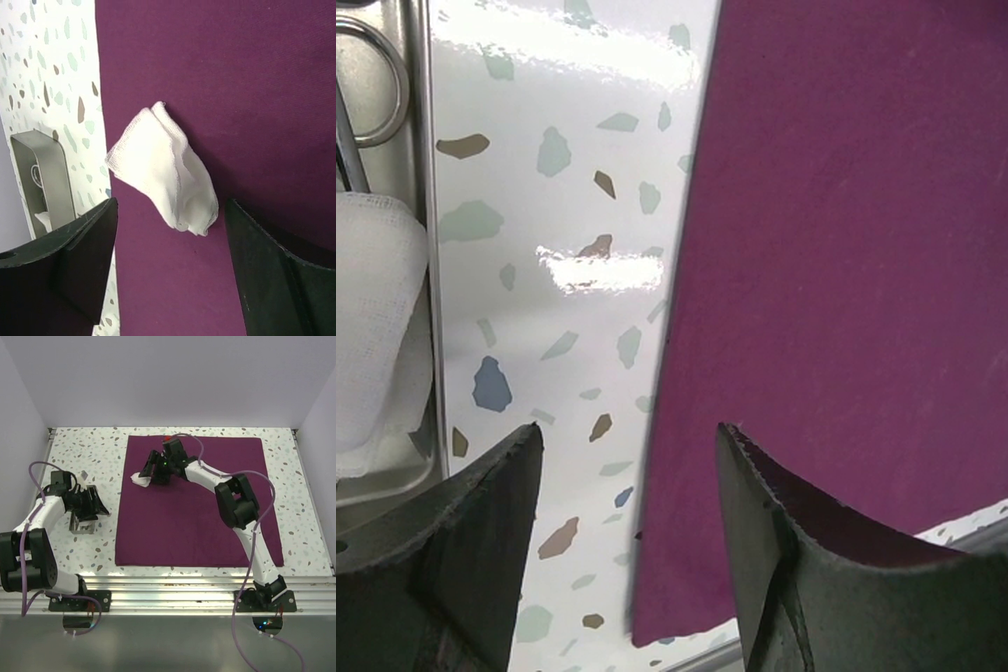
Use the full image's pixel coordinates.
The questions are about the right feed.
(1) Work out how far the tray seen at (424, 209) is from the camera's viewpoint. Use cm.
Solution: 15.1 centimeters
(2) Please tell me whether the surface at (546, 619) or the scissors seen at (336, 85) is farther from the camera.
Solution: the surface at (546, 619)
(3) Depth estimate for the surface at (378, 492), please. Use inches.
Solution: 6.9 inches
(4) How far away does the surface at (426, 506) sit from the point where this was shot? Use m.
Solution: 0.089 meters
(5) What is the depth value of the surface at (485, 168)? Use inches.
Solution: 6.1 inches
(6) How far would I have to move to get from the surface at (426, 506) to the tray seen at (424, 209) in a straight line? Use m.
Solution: 0.093 meters
